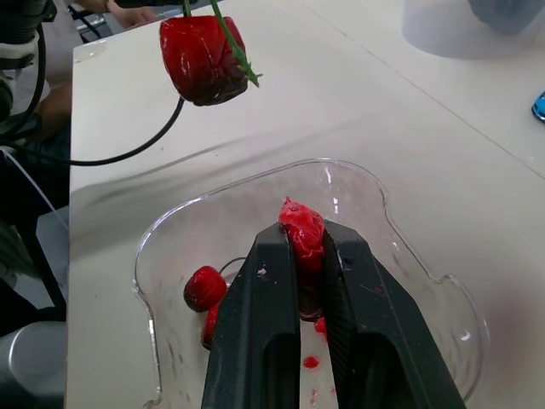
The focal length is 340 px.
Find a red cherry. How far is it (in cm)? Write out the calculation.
Location: (205, 290)
Endpoints: (188, 305), (219, 274)
Size in pixels = √((219 - 188)² + (305 - 274)²) = 44 px
Real size ≈ 2.9 cm
Distance = focal length × real size / size in pixels = 340 × 2.9 / 44 = 22.4 cm
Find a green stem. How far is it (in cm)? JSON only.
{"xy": [239, 54], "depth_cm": 11.5}
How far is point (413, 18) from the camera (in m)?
0.41
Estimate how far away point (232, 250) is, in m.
0.27
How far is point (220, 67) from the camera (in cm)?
11.3
